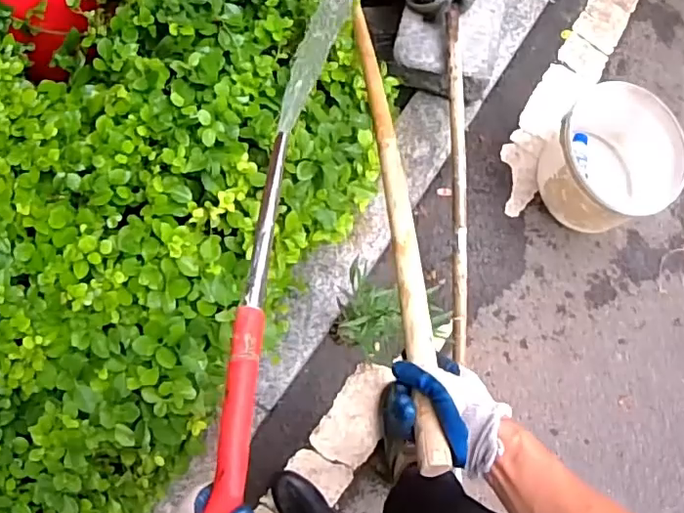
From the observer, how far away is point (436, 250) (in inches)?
54.93

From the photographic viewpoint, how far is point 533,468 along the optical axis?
1.589ft

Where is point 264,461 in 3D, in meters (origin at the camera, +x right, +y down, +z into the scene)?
(-0.171, 0.454, 1.266)

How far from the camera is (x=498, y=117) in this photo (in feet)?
4.72

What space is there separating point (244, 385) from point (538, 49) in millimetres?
1295

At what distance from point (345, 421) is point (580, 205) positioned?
27.76 inches

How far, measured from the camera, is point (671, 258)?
136.8 centimetres

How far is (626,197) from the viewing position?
1389 mm

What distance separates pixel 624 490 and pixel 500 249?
2.217 feet

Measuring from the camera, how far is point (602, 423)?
129.7 cm

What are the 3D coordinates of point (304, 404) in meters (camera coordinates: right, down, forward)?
(-0.085, 0.334, 1.324)

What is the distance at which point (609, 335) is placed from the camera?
4.404 feet

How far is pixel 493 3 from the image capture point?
128.1cm

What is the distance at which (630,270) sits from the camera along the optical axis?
1.36 m

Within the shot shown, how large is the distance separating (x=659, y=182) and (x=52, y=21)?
4.656 feet

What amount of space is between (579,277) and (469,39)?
622 mm

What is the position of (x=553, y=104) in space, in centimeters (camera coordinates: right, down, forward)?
(55.0, -39.0, 146.2)
